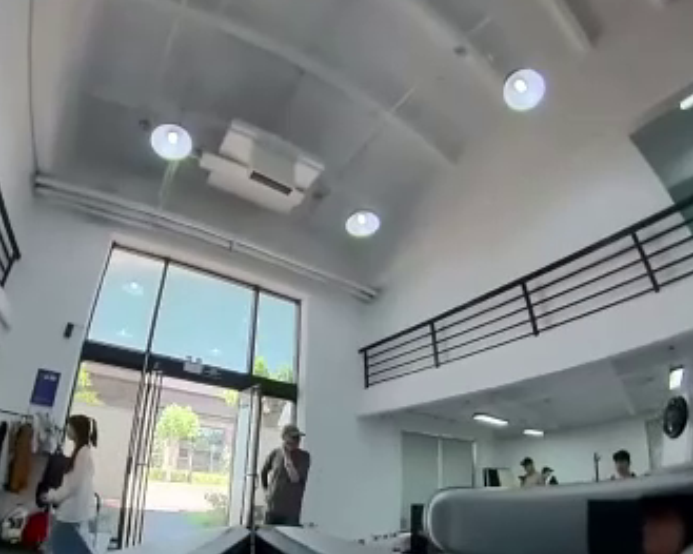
(1) Let me know whether the surface at (7, 346) is farther from the camera than 100 centimeters.
Solution: Yes
(2) What's the depth of the surface at (199, 169) in this frame?
Solution: ~461 centimeters
(3) What's the depth of the surface at (298, 264) in this frame?
Solution: ~549 centimeters
(4) Which object lies further away from the lens, the surface at (477, 468) or the surface at (131, 239)?
Solution: The surface at (477, 468)
(5) distance the surface at (199, 169) and the surface at (477, 468)
Solution: ~870 centimeters
